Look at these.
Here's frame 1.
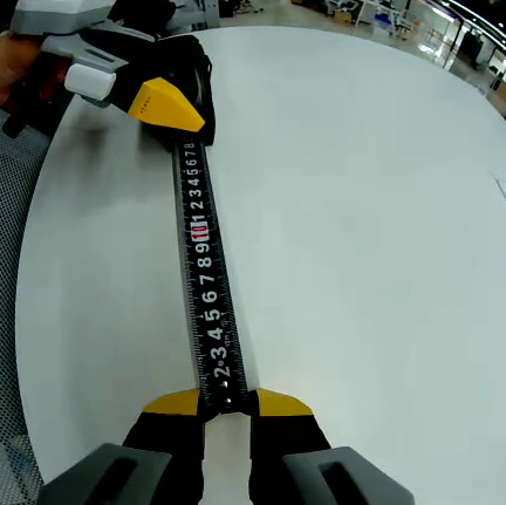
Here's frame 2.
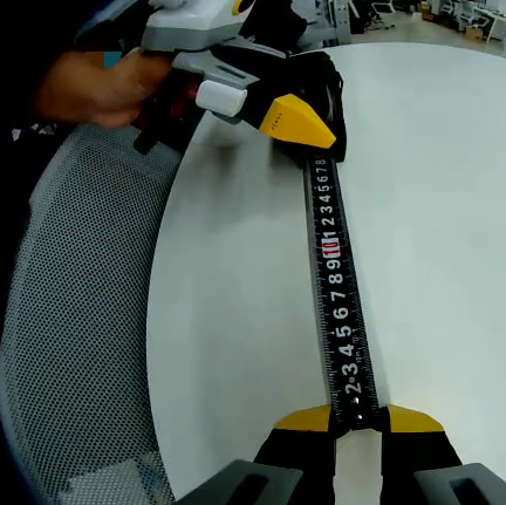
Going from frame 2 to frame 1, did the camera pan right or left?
right
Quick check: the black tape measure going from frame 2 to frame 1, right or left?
left
